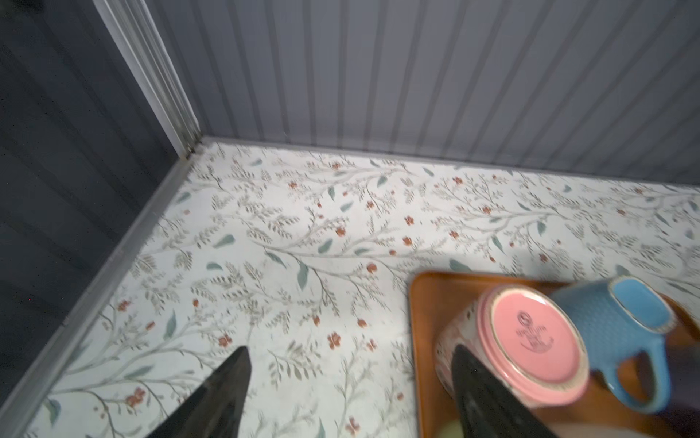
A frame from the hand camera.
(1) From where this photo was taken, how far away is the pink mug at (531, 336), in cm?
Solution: 20.0 cm
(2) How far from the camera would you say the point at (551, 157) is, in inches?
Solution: 20.5 in
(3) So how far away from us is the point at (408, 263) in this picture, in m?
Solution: 0.364 m
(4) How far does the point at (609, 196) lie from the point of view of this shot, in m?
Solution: 0.477 m
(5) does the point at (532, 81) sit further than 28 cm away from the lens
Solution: Yes
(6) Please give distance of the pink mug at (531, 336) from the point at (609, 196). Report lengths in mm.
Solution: 471 mm
